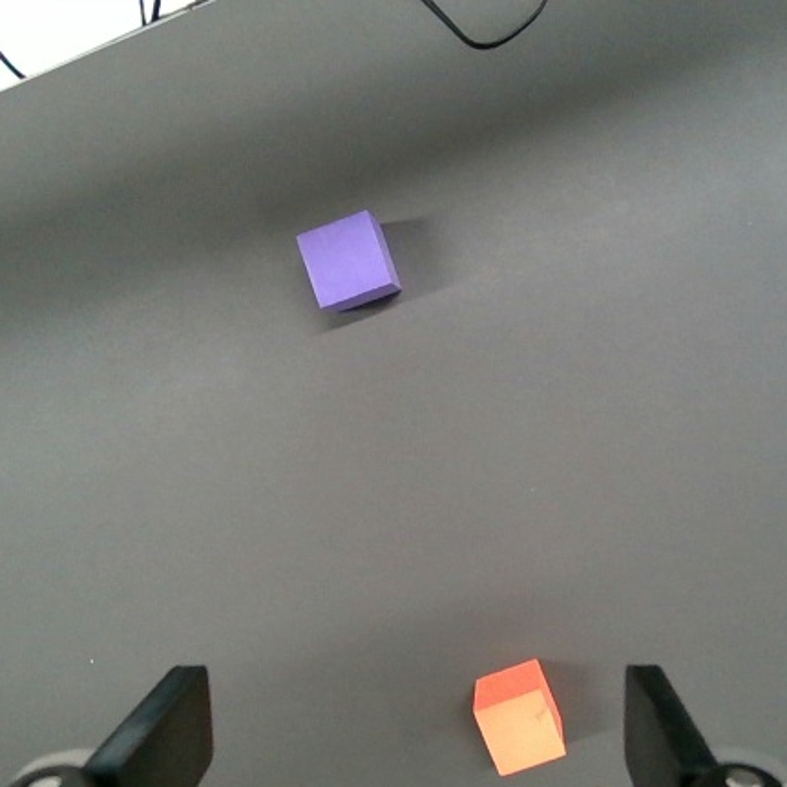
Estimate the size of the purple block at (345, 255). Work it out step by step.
True size ≈ 6.8 cm
Edge pixels: (334, 221), (362, 304)
Size in pixels = √((362 − 334)² + (304 − 221)²) = 88 px
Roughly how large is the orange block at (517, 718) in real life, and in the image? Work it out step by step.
True size ≈ 8.3 cm
Edge pixels: (501, 670), (534, 765)
Size in pixels = √((534 − 501)² + (765 − 670)²) = 101 px
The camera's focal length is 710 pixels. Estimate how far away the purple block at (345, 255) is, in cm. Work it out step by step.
Depth = focal length × true size / size in pixels = 710 × 6.8 / 88 = 54.9 cm
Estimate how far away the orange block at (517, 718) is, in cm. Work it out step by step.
Depth = focal length × true size / size in pixels = 710 × 8.3 / 101 = 58.3 cm
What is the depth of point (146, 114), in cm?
61.4
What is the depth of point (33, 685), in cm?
68.8
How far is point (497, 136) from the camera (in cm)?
59.5
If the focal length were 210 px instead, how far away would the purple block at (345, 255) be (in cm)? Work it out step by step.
Depth = focal length × true size / size in pixels = 210 × 6.8 / 88 = 16.2 cm
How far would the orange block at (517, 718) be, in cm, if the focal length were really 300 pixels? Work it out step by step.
Depth = focal length × true size / size in pixels = 300 × 8.3 / 101 = 24.7 cm
